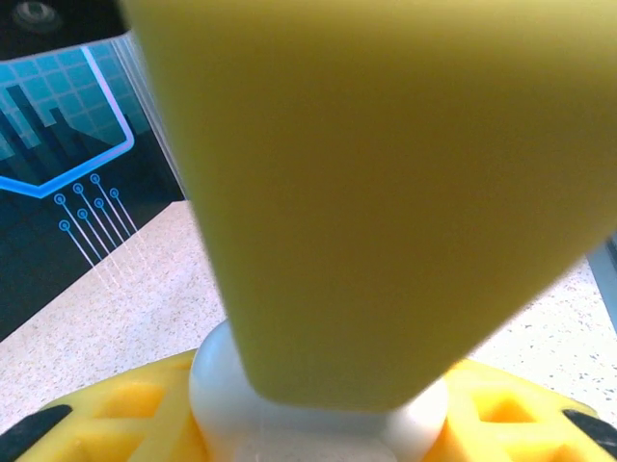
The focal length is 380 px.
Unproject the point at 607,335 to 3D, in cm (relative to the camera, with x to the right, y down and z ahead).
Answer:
(22.8, 8.0, 28.3)

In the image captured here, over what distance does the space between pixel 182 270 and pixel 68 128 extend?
1.060 ft

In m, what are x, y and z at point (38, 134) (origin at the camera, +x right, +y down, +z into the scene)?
(-0.421, -0.150, 0.577)

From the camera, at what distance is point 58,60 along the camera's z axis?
1.995 feet

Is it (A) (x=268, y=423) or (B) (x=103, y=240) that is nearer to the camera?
(A) (x=268, y=423)

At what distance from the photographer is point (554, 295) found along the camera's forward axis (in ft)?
1.080

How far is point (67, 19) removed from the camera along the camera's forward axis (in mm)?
93

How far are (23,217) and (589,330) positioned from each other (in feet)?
2.309

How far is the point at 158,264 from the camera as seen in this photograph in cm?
58.7

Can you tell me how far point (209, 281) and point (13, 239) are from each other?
30.3cm

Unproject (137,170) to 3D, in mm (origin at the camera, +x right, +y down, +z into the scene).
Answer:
(-337, -118, 737)

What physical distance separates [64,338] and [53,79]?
41.5cm

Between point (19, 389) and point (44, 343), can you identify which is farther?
point (44, 343)

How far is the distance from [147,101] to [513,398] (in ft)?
2.703

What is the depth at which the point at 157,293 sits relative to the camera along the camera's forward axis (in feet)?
1.689

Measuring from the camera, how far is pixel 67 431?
0.180ft

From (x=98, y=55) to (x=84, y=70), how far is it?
4.7 centimetres

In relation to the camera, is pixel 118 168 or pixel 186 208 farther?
pixel 186 208

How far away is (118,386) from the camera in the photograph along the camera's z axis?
6.9 cm

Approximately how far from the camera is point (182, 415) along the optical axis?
0.197ft

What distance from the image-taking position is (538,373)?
273 millimetres

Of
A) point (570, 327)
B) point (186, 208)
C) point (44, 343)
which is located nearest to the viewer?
point (570, 327)

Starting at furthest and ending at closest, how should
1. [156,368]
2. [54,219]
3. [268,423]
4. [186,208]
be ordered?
1. [186,208]
2. [54,219]
3. [156,368]
4. [268,423]
